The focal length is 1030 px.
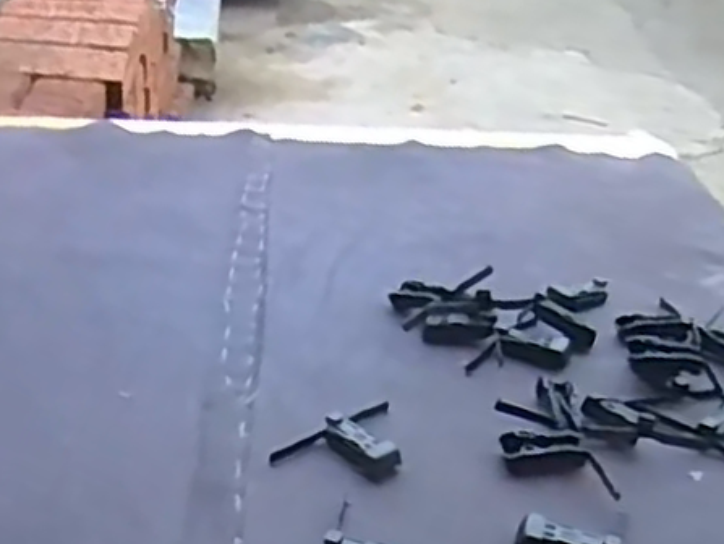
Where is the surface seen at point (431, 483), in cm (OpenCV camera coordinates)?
(3.7, 11.3, 54.6)

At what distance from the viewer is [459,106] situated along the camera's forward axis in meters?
2.25

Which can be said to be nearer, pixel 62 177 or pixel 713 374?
pixel 713 374

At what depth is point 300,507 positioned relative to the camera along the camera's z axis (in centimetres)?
52.2

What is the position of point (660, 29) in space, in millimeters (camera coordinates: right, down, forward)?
(775, -628, 2750)

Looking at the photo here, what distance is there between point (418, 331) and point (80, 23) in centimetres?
110.4

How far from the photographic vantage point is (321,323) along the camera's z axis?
2.254ft

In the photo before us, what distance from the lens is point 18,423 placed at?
1.865 ft

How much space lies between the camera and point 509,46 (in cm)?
258.2

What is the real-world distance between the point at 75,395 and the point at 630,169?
22.22 inches

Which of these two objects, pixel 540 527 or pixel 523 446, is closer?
pixel 540 527

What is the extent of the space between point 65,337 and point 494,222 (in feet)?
1.21

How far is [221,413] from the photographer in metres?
0.59

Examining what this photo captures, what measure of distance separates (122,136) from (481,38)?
1.83m

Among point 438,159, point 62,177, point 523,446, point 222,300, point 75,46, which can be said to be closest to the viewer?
point 523,446

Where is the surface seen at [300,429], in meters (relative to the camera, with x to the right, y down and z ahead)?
(-0.035, 0.089, 0.578)

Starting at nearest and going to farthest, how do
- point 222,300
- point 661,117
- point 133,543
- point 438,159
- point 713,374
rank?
point 133,543 < point 713,374 < point 222,300 < point 438,159 < point 661,117

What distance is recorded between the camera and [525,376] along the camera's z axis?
63.9cm

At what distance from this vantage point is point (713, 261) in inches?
31.31

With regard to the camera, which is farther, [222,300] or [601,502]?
[222,300]

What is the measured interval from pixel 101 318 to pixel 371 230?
0.24m

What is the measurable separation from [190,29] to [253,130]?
1290mm

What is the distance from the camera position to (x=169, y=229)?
78.4 centimetres
